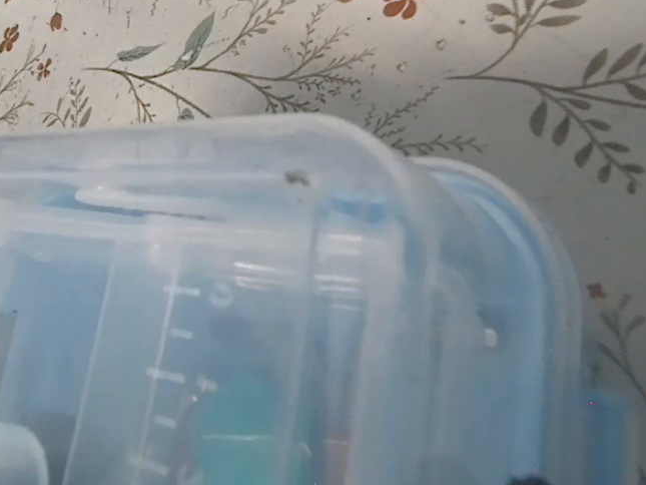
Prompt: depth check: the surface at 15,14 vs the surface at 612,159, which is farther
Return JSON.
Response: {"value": "surface at 15,14"}

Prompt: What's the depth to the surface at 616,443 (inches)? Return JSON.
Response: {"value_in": 7.0}

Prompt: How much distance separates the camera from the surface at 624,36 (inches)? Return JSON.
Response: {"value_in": 7.8}

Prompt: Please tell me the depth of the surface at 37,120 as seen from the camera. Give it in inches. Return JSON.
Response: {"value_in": 12.5}

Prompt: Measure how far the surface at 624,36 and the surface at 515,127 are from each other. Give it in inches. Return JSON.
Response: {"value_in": 1.5}

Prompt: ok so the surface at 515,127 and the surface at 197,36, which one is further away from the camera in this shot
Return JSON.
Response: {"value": "surface at 197,36"}

